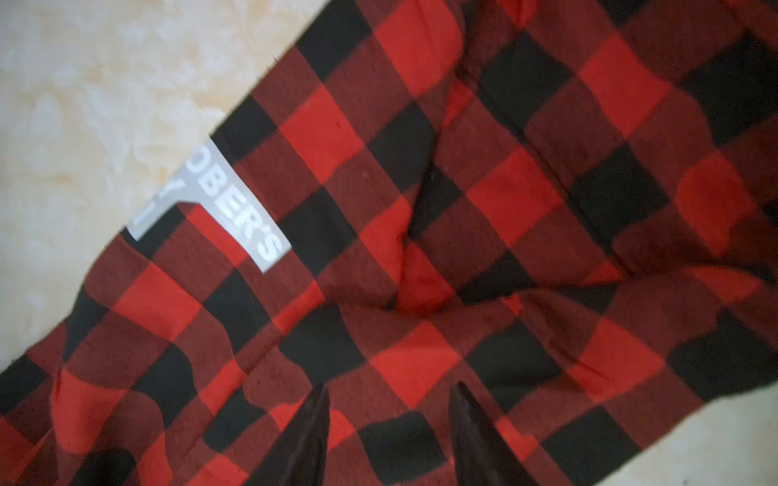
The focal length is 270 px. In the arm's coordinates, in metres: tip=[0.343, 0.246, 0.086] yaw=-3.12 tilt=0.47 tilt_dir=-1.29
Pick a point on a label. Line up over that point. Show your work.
Label: pixel (206, 183)
Where the gripper would land: (395, 347)
Error right in the image: about -0.114 m
Error up in the image: about 0.085 m
Image right, in the arm's axes = (cos(yaw), sin(yaw)) = (cos(-3.12), sin(-3.12)) = (-1.000, -0.022)
Image up, in the arm's axes = (-sin(yaw), cos(yaw)) = (0.022, -1.000)
Move = error right * image right + error up * image up = -0.114 * (-1.000, -0.022) + 0.085 * (0.022, -1.000) = (0.116, -0.082) m
Target = tip + move = (0.343, 0.246) + (0.116, -0.082) = (0.459, 0.164) m
Length of the move = sqrt(0.116^2 + (-0.082)^2) = 0.142 m
Lined up before moving (within 0.02 m)? 0.142 >= 0.02, so no
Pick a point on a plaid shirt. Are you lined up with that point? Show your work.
Plaid shirt: pixel (509, 167)
Where the gripper would land: (395, 347)
Error right in the image: about 0.061 m
Error up in the image: about 0.089 m
Image right, in the arm's axes = (cos(yaw), sin(yaw)) = (cos(-3.12), sin(-3.12)) = (-1.000, -0.022)
Image up, in the arm's axes = (-sin(yaw), cos(yaw)) = (0.022, -1.000)
Move = error right * image right + error up * image up = 0.061 * (-1.000, -0.022) + 0.089 * (0.022, -1.000) = (-0.059, -0.090) m
Target = tip + move = (0.343, 0.246) + (-0.059, -0.090) = (0.284, 0.156) m
Length of the move = sqrt((-0.059)^2 + (-0.090)^2) = 0.108 m
Lined up (within 0.02 m)? 0.108 >= 0.02, so no
